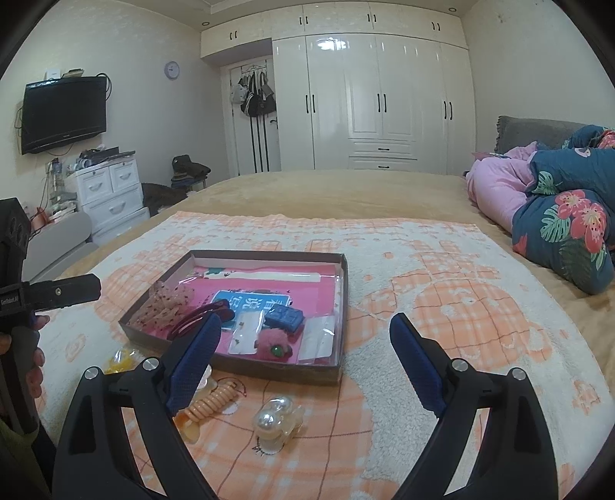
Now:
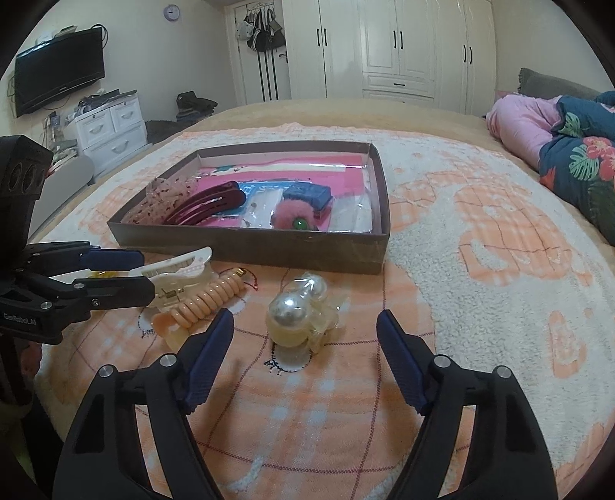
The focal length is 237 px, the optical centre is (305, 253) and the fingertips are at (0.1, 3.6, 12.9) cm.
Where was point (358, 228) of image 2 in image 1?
[320, 353]
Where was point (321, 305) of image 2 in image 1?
[289, 415]
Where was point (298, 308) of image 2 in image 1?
[272, 420]
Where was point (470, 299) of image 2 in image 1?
[406, 404]
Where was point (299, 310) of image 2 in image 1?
[273, 421]
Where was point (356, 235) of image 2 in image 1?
[316, 366]
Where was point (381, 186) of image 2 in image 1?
[343, 310]
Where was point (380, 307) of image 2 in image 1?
[333, 413]
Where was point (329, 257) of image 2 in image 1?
[297, 376]
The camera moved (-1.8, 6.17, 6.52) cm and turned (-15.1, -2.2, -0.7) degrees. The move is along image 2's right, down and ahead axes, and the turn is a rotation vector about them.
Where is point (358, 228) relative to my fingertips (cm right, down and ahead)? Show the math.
In image 1: (320, 353)
Lens distortion: too large to triangulate
Estimated depth ~ 19.1 cm
Right of the camera ~ 4.4 cm
Down from the camera ~ -2.1 cm
Offset = (right, down, depth) - fingertips = (4.4, -2.1, 19.1) - (0.1, 3.6, 12.9) = (4.3, -5.7, 6.2) cm
If I closed now, would that point be between the fingertips? no
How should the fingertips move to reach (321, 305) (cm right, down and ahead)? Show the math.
In image 1: (289, 415)
Lens distortion: too large to triangulate
Estimated depth ~ 12.9 cm
Right of the camera = (x - centre x) * depth / focal length = (321 - 305) * 12.9 / 237 = 0.9 cm
Down from the camera = (y - centre y) * depth / focal length = (305 - 253) * 12.9 / 237 = 2.8 cm
Offset = (right, down, depth) - fingertips = (0.9, 2.8, 12.9) - (0.1, 3.6, 12.9) = (0.8, -0.8, 0.0) cm
If I closed now, would that point be between the fingertips? yes
